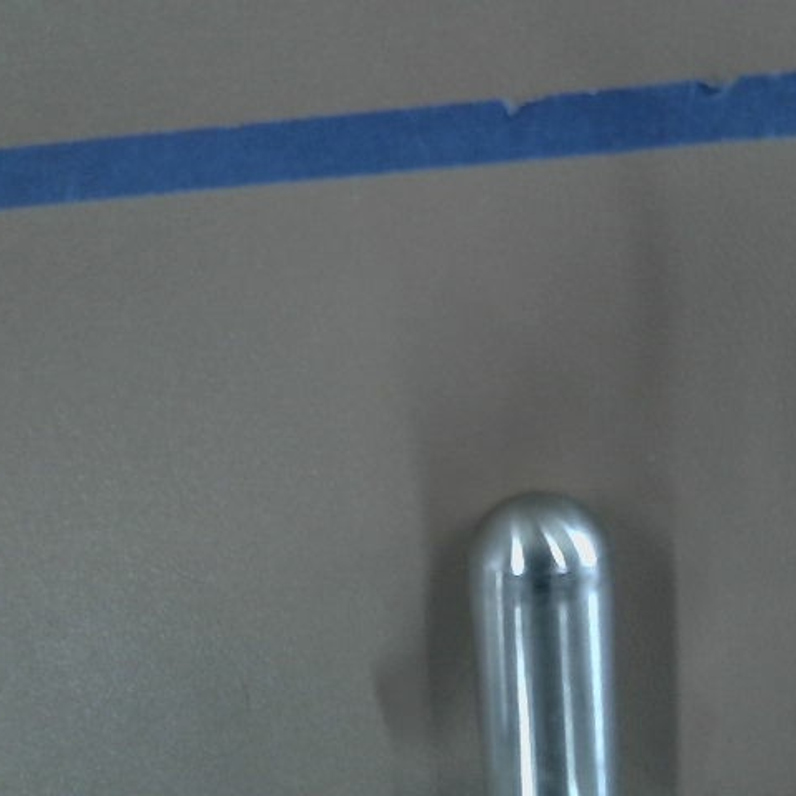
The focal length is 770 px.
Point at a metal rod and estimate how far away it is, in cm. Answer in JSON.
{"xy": [539, 556], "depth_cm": 13.0}
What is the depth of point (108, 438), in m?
0.142
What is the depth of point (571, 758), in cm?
13.3
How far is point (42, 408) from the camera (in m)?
0.141
